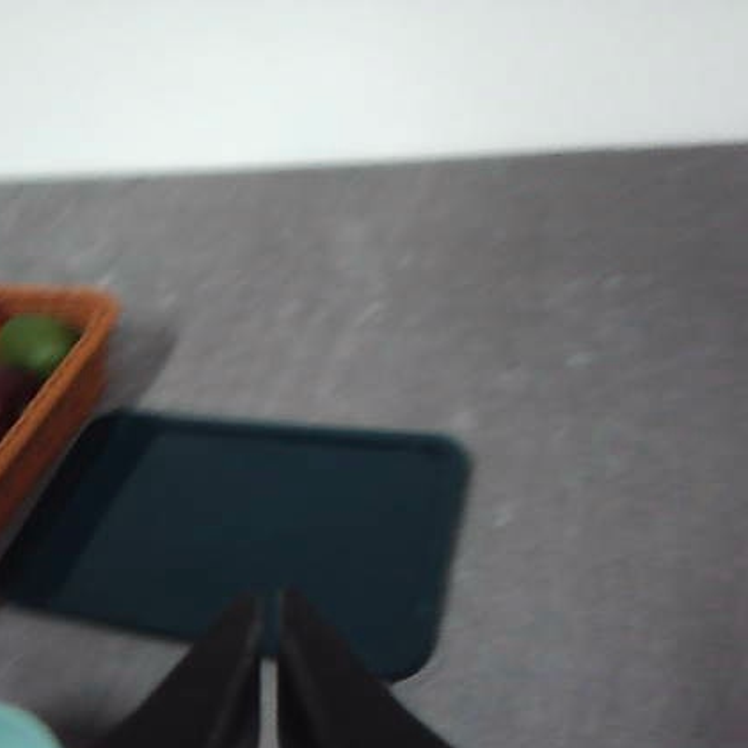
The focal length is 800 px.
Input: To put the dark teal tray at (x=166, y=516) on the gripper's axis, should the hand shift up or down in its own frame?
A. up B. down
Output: B
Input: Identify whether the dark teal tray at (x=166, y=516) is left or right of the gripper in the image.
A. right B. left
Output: B
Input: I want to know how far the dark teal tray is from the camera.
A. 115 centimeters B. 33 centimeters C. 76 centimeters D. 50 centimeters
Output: D
